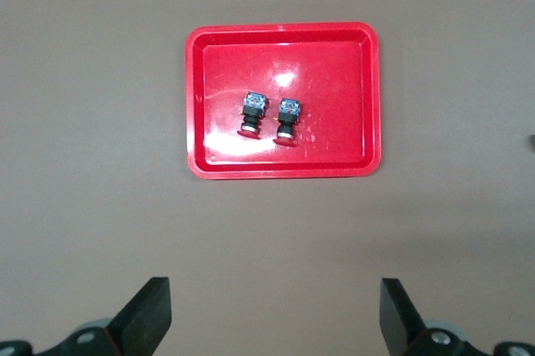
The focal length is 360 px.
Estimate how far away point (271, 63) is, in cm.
64.1
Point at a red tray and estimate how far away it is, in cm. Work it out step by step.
Location: (323, 65)
Edges: (186, 103), (379, 98)
Size in the image = sqrt((379 - 186)^2 + (103 - 98)^2) = 193 px
True size ≈ 33.3 cm
Distance from the camera = focal length * true size / size in the image = 360 * 33.3 / 193 = 62.1 cm
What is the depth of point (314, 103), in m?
0.64
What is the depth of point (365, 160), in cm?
62.8
